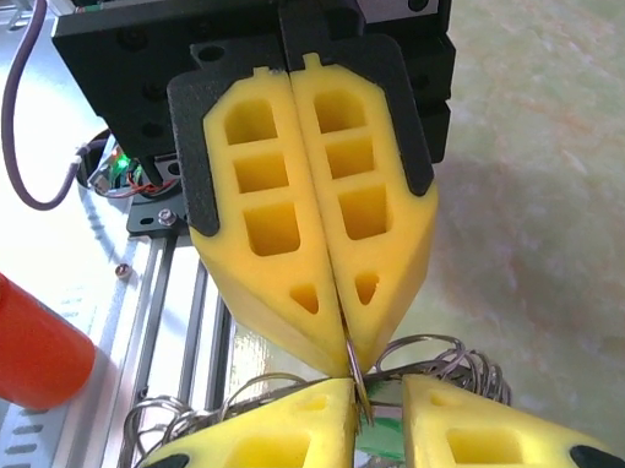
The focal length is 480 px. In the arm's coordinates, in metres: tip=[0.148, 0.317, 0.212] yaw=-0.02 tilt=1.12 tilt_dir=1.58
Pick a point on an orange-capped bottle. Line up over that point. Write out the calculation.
Orange-capped bottle: pixel (32, 358)
Where the gripper would land: below the picture
Offset right in the picture ≈ -0.201 m
Offset up in the picture ≈ 0.074 m
Picture right, in the arm's axes = (cos(yaw), sin(yaw)) = (cos(-0.02), sin(-0.02)) = (1.000, -0.020)
Picture up, in the arm's axes = (-sin(yaw), cos(yaw)) = (0.020, 1.000)
Move = offset right · picture right + offset up · picture up = -0.201 · (1.000, -0.020) + 0.074 · (0.020, 1.000) = (-0.200, 0.078) m
New position = tip + move = (0.148, 0.317) + (-0.200, 0.078) = (-0.052, 0.395) m
Length of the move = √((-0.200)² + 0.078²) = 0.215 m
Lined up before moving (within 0.02 m)? 0.215 ≥ 0.02, so no
